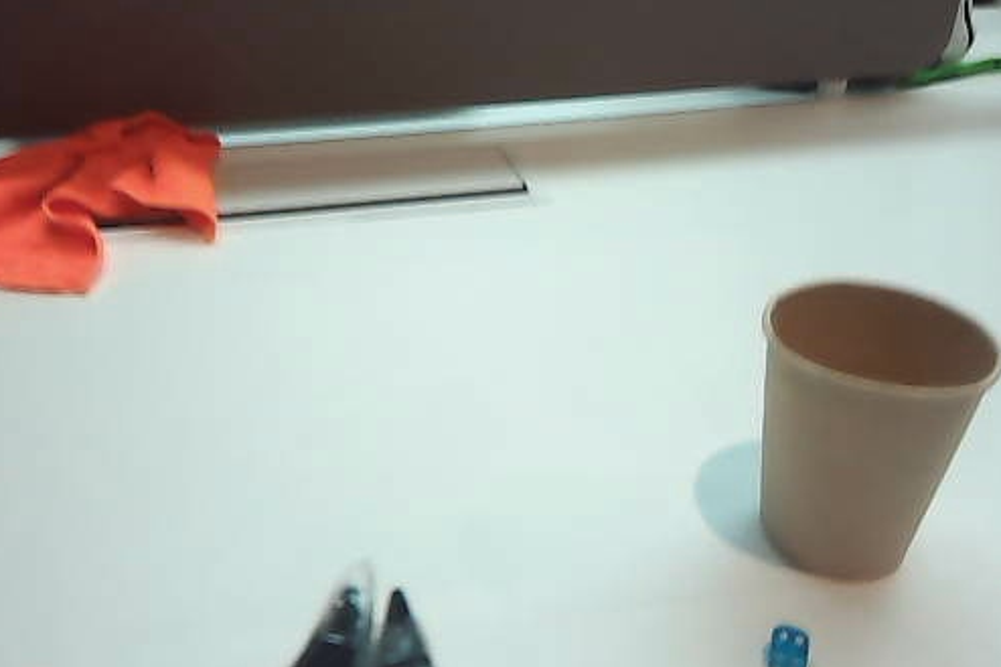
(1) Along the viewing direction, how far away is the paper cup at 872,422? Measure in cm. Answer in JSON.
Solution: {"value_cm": 29.6}
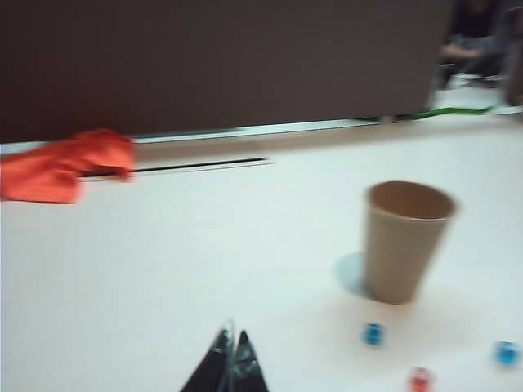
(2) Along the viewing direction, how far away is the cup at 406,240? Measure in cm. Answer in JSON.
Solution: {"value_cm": 29.2}
